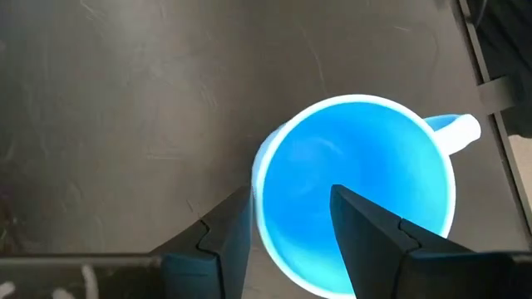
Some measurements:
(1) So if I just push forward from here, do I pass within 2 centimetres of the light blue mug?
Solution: No
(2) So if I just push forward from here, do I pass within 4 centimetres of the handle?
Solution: No
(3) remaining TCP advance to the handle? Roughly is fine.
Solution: 2 centimetres
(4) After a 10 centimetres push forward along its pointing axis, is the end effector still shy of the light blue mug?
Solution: No
